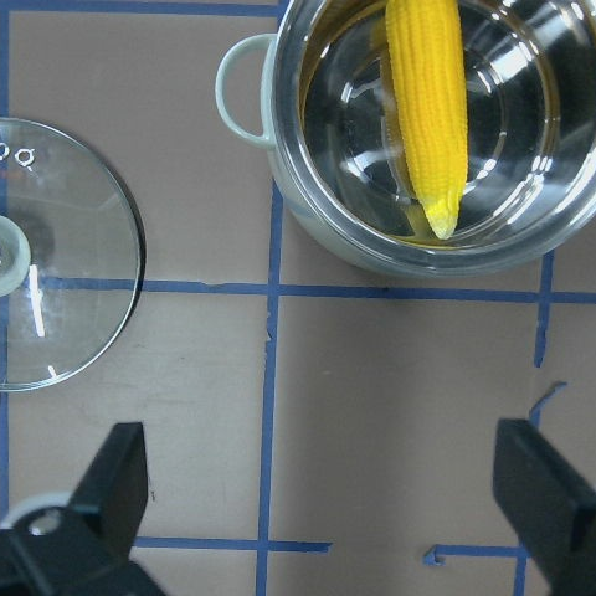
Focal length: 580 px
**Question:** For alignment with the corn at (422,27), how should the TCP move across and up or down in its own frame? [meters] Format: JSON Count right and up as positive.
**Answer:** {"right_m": 0.081, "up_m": 0.168}

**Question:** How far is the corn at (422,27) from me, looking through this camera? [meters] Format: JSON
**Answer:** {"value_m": 0.392}

